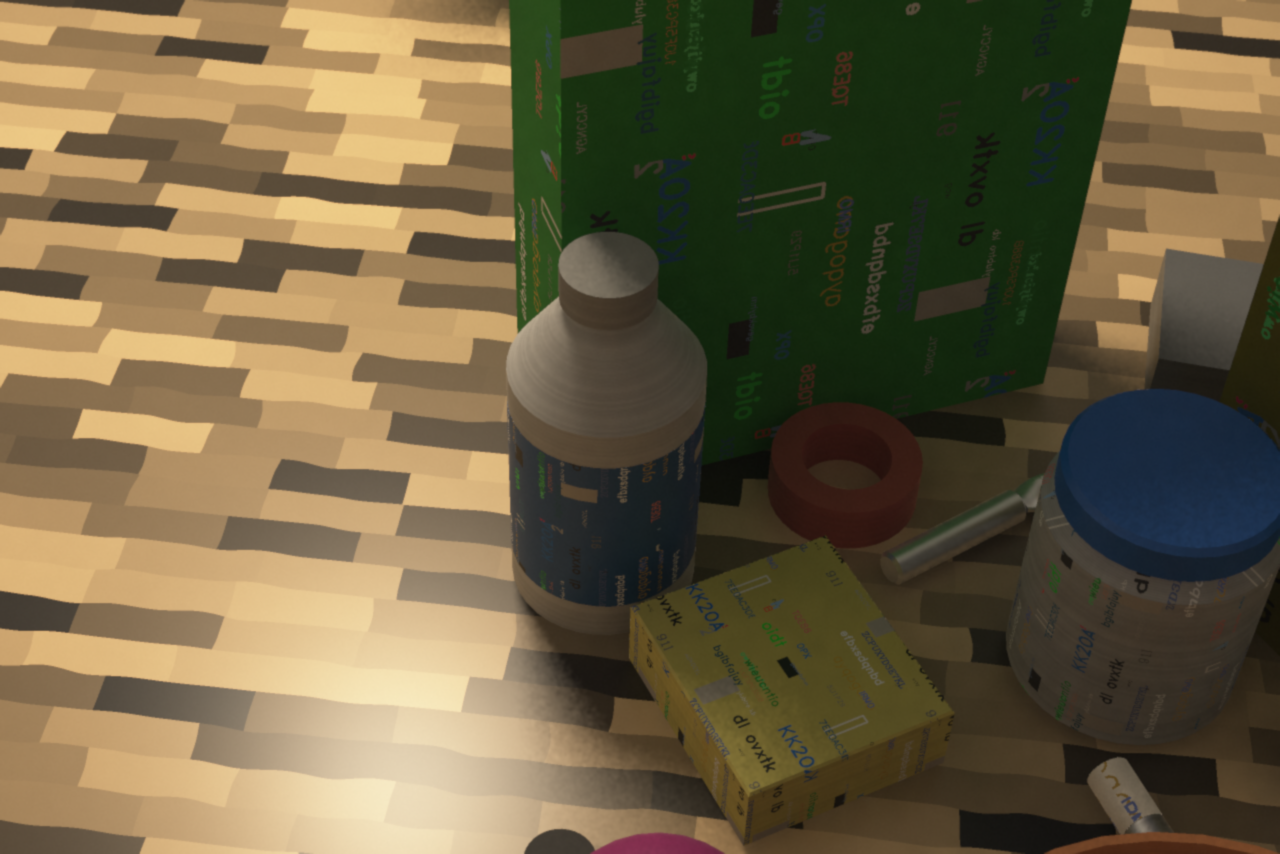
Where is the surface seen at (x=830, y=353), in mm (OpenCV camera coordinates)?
(67, -26, 728)

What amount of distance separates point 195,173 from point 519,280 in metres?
0.205

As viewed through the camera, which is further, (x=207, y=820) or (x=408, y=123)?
(x=408, y=123)

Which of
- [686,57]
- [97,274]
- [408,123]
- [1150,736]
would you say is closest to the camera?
[686,57]

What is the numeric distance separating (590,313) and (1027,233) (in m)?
0.188

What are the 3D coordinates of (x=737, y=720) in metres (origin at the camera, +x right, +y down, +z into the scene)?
(0.030, 0.091, 0.635)

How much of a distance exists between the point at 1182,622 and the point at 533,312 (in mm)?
242

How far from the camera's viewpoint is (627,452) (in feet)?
2.066

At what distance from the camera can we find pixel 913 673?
0.649 metres

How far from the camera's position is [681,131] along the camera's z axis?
0.633m

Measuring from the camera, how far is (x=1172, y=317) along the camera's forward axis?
2.515 ft

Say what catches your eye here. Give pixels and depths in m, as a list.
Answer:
- box (788, 688): 0.644 m
- jar (1146, 566): 0.605 m

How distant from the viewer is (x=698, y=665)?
64.9cm

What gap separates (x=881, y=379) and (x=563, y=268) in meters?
0.176

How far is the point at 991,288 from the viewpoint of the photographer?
73.3cm

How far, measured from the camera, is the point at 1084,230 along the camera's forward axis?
33.31 inches

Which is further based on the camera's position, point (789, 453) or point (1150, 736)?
point (789, 453)

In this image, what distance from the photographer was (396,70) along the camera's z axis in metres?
0.911
